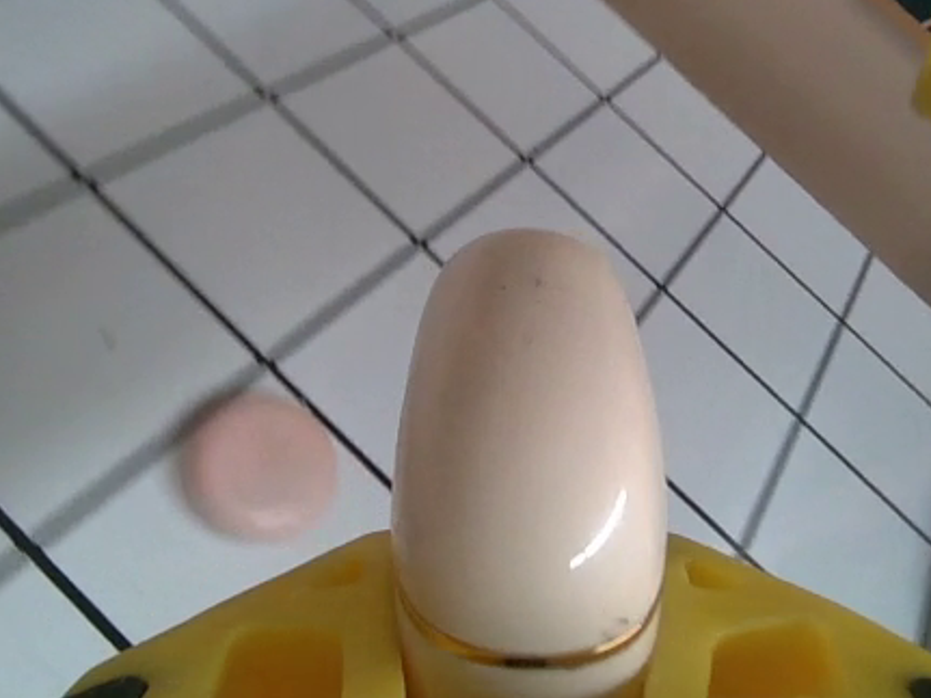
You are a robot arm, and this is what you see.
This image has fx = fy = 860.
- The disc would end up on which side, left or right, if the picture were turned through 180°? Format: JSON
- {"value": "right"}
- Poking the disc so it moves away from the image's vertical centre line: right or left side? Format: JSON
- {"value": "right"}
